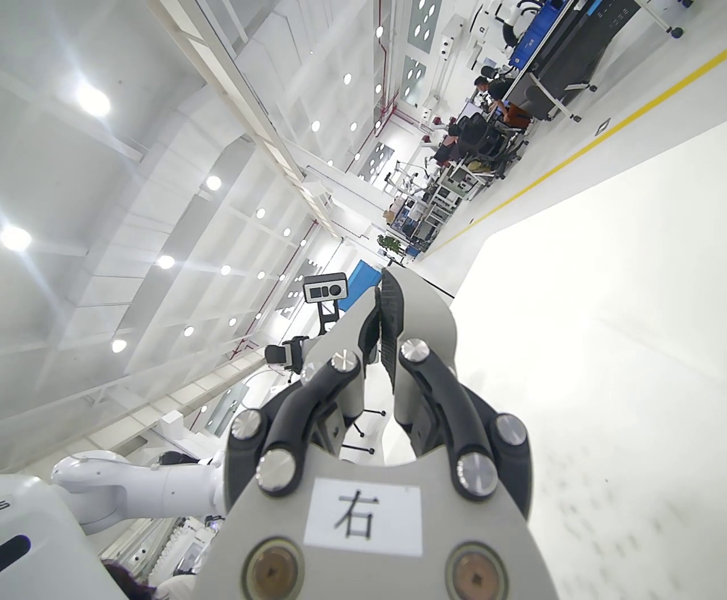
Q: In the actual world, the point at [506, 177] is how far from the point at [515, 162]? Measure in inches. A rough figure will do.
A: about 10 in
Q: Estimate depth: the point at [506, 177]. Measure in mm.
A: about 4286 mm
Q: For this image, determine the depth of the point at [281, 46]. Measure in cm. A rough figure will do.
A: about 355 cm
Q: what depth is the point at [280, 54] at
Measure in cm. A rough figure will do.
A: about 359 cm
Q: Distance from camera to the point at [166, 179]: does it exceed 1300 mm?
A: yep
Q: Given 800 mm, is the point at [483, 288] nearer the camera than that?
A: yep
